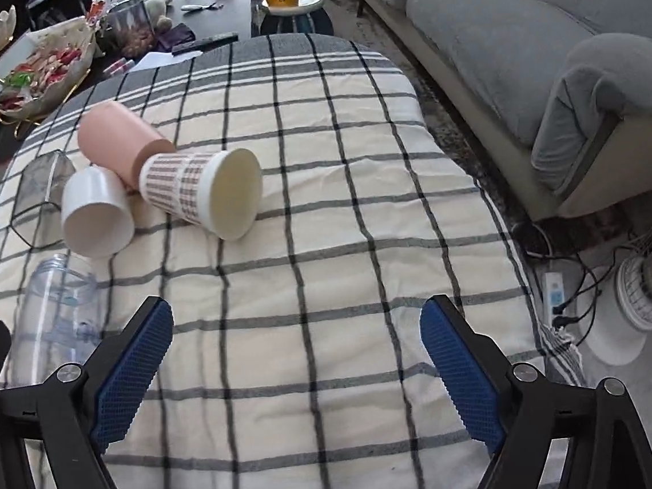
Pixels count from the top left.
Question: Which is at a greater distance from the camera, the checked cloth at x=298, y=422 or the houndstooth paper cup at x=210, y=190?
Answer: the houndstooth paper cup

Question: Tell me how wide the houndstooth paper cup at x=210, y=190 is. Round it.
Answer: 6 cm

